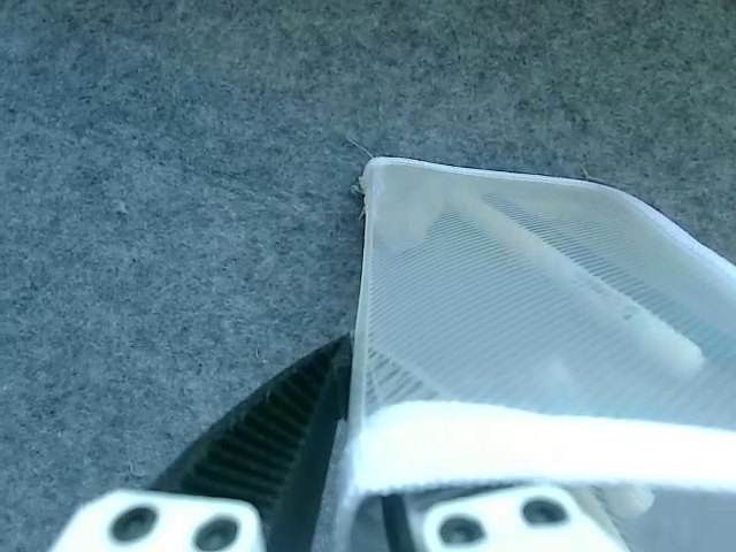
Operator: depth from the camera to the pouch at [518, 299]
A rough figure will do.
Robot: Roughly 25 centimeters.
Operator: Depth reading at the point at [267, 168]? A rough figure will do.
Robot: Roughly 27 centimeters.
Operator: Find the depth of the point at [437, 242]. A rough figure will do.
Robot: Roughly 25 centimeters.
